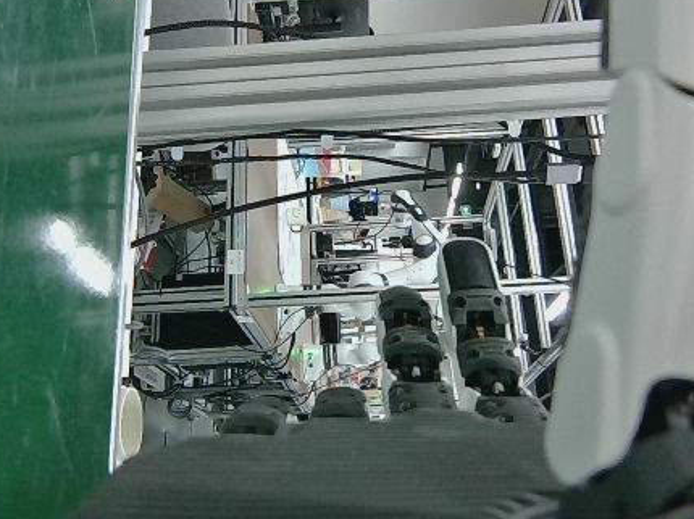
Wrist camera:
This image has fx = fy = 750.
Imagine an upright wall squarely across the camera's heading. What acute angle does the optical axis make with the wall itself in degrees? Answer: Approx. 88°.
